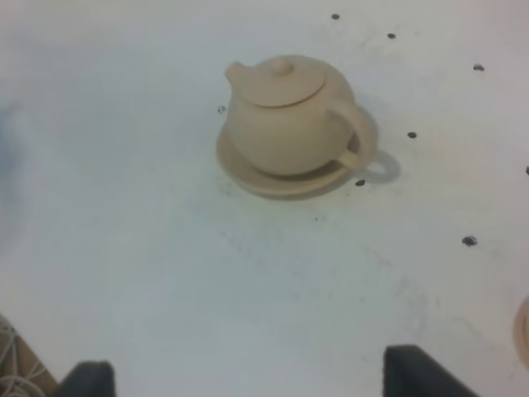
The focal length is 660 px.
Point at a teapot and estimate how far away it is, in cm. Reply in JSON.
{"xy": [295, 118], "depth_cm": 42.2}
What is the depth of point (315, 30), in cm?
59.4
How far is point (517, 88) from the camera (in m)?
0.49
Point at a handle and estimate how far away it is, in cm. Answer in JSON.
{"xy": [345, 110], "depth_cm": 41.2}
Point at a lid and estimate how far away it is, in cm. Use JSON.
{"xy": [282, 80], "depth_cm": 43.1}
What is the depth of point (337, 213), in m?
0.45
